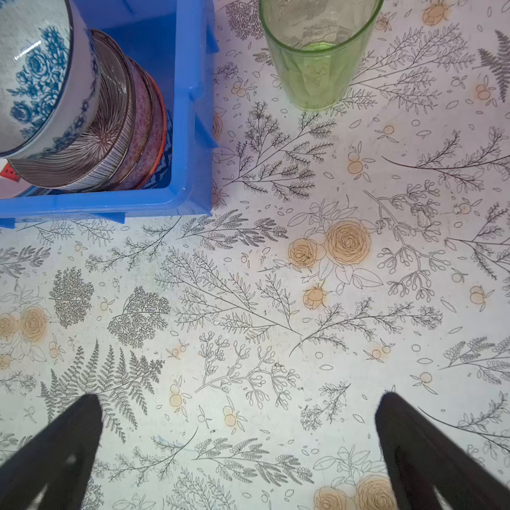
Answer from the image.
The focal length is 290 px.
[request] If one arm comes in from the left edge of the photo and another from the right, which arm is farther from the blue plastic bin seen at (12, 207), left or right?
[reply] Right.
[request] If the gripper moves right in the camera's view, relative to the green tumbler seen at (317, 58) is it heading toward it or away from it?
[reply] Toward it.
